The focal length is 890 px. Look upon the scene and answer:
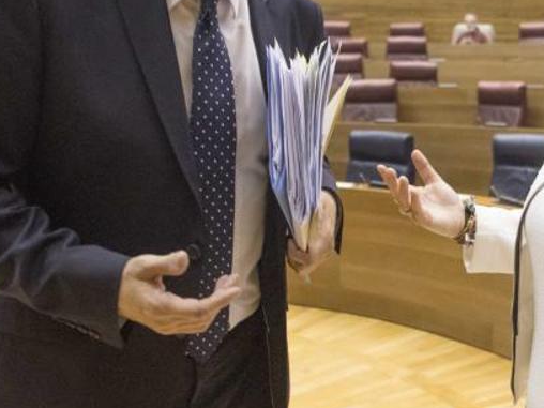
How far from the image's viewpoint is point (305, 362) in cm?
359

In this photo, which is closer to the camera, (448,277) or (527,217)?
(527,217)

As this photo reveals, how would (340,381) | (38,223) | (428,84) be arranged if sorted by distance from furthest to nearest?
(428,84)
(340,381)
(38,223)

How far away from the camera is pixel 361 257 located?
4150 mm

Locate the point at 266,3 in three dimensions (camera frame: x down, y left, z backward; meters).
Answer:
(-0.29, 0.01, -1.29)

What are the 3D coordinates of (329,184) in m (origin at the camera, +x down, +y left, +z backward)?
(-0.03, -0.08, -1.29)

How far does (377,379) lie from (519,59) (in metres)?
4.72

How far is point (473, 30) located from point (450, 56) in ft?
3.34

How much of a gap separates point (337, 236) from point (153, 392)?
1.11 feet

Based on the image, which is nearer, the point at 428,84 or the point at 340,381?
the point at 340,381

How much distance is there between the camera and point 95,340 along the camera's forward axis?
43.5 inches

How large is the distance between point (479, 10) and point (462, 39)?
1988 millimetres

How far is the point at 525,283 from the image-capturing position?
3.66 ft

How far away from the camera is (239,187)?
3.93 feet

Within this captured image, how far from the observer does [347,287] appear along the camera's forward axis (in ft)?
13.9

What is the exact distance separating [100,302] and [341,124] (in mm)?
4721

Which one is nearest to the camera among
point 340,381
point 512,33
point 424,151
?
point 340,381

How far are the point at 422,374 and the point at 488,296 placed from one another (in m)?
0.44

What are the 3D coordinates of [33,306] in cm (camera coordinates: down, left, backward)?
(11, 25, -100)

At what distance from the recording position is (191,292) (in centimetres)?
112

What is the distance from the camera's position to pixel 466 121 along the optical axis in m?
5.91

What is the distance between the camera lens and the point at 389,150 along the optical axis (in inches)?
173

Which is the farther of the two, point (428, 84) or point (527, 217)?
point (428, 84)
